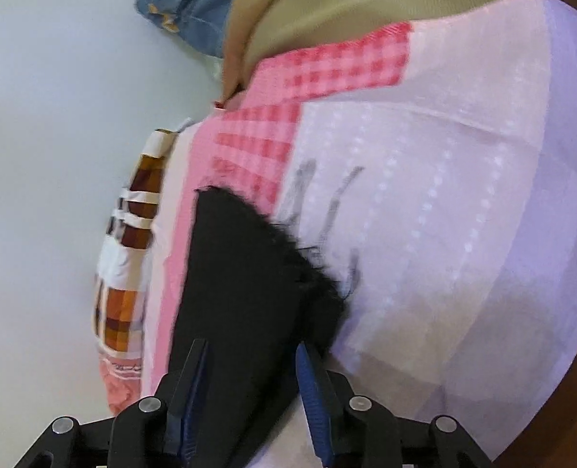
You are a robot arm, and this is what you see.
Report the point-to-point distance between point <434, 82> and point <74, 168>. Measure in millimeters. Format: JSON
Answer:
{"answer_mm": 796}
Range to point <55, 310> in millimeters? Format: JSON
Answer:
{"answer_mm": 659}
Estimate the distance that separates point <426, 247> and point <126, 377>. Measure in millimeters. Format: JSON
Answer:
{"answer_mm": 831}
Is the gap between the camera and point <357, 146> smaller than 60 mm? Format: JSON
Answer:
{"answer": false}
